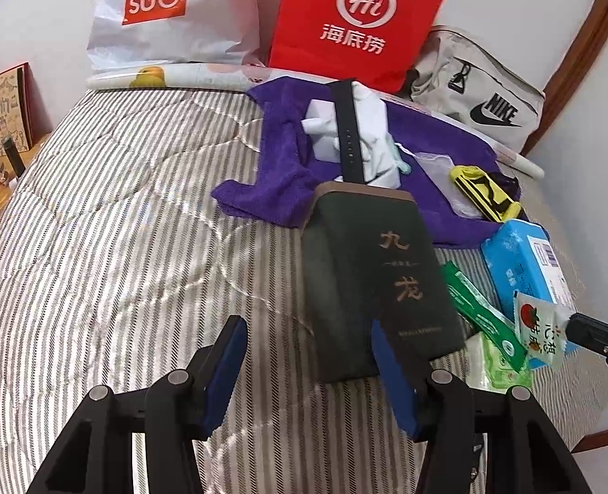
What's the distance from my viewpoint to the box near (x=374, y=279)?
1. 149 mm
2. 79 mm
Answer:
1. 149 mm
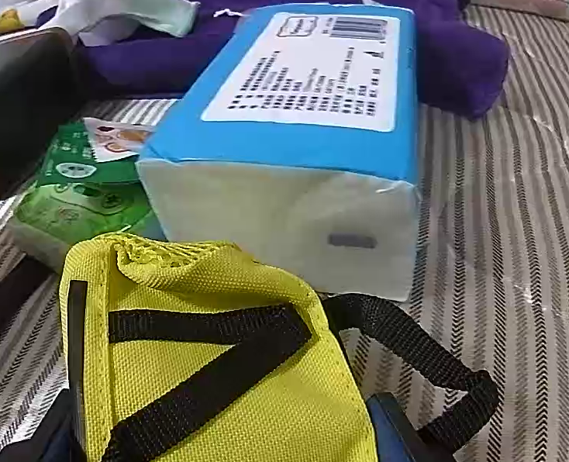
What's the distance from my viewpoint to the yellow pouch near (x=225, y=445)?
1. 52 mm
2. 97 mm
Answer:
2. 97 mm
